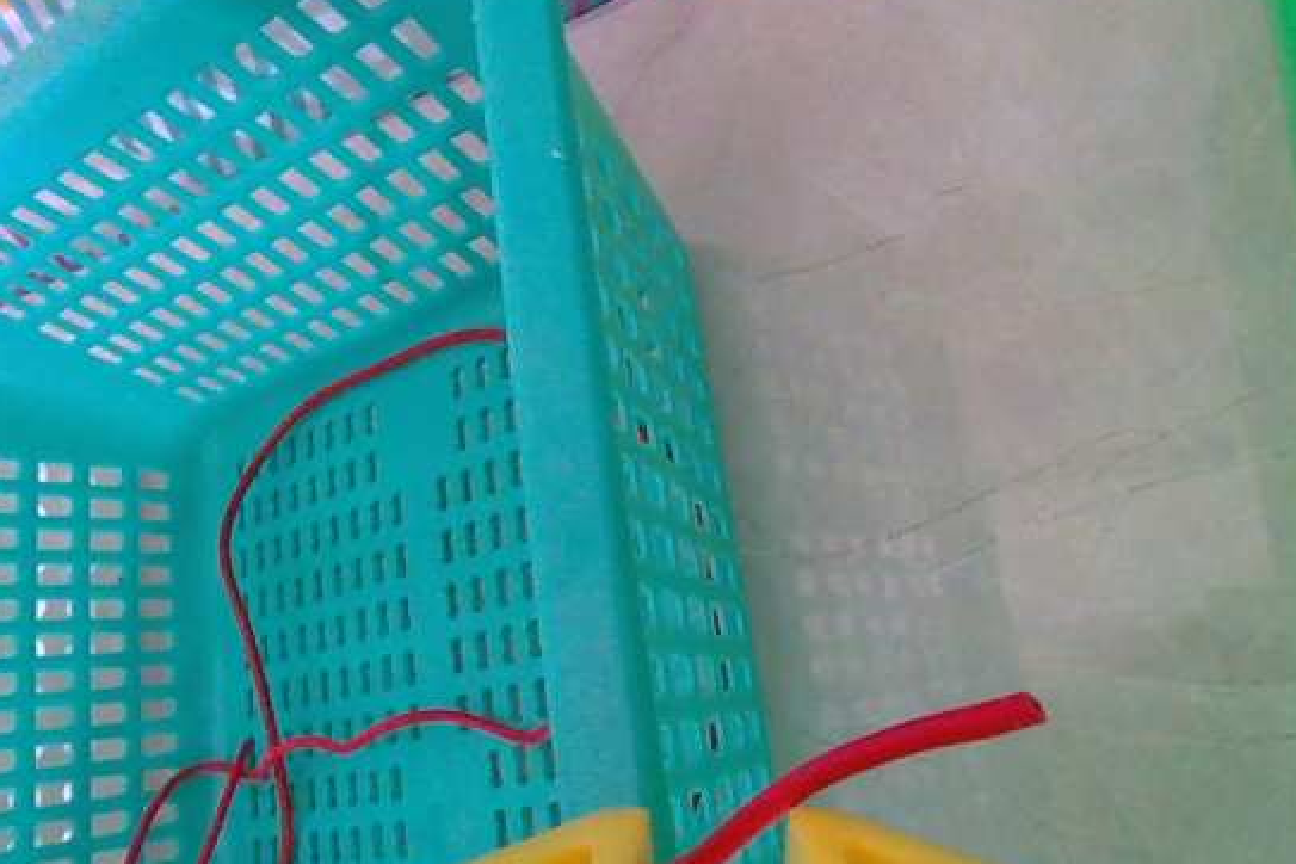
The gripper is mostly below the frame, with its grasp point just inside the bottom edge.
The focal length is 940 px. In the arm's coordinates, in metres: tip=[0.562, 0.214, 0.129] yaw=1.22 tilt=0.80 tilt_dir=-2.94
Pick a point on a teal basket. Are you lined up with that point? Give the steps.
Teal basket: at (301, 153)
Going straight down, the gripper lands at: (974, 771)
Error right in the image ≈ -0.125 m
Error up in the image ≈ 0.135 m
Image right, in the arm's axes = (cos(yaw), sin(yaw)) = (cos(1.22), sin(1.22)) = (0.344, 0.939)
Image up, in the arm's axes = (-sin(yaw), cos(yaw)) = (-0.939, 0.344)
Move = error right × image right + error up × image up = -0.125 × (0.344, 0.939) + 0.135 × (-0.939, 0.344) = (-0.170, -0.071) m
Target = tip + move = (0.562, 0.214) + (-0.170, -0.071) = (0.392, 0.143) m
Length of the move = √((-0.170)² + (-0.071)²) = 0.184 m
Lined up (within 0.02 m)? 0.184 ≥ 0.02, so no
